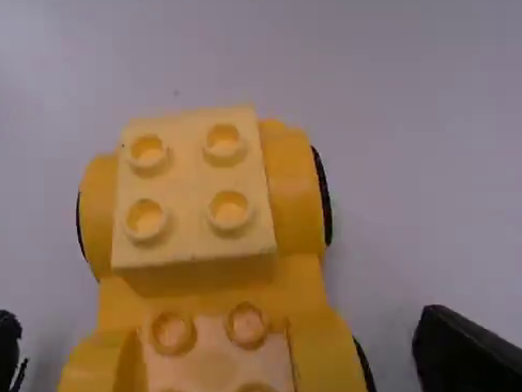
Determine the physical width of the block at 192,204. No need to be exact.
Roughly 31mm
